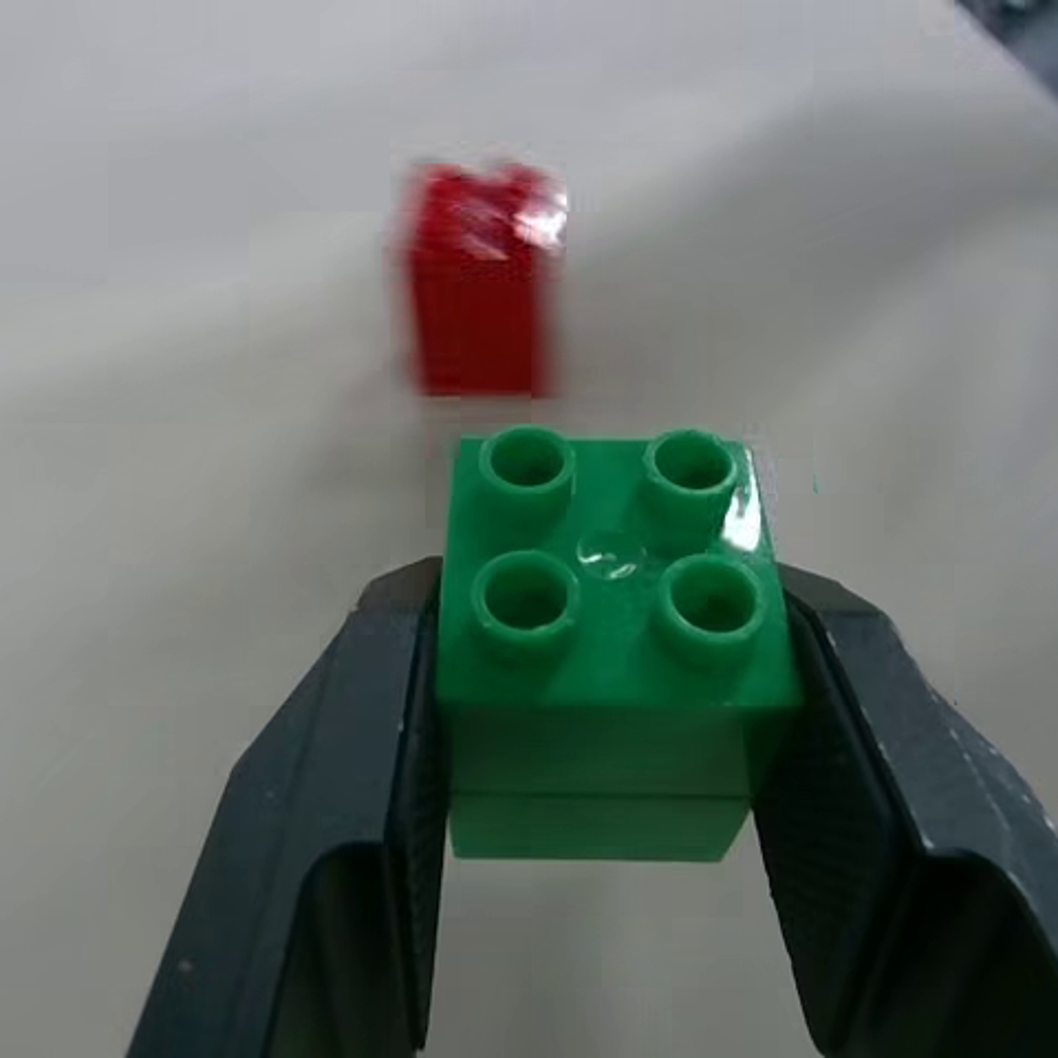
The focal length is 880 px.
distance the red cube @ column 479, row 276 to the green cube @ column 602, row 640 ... 12.0 centimeters
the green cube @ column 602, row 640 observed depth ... 7.8 centimeters
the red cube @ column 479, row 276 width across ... 2.9 centimeters
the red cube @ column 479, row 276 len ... 4.8 centimeters
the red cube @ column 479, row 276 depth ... 17.9 centimeters
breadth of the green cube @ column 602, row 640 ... 3.1 centimeters
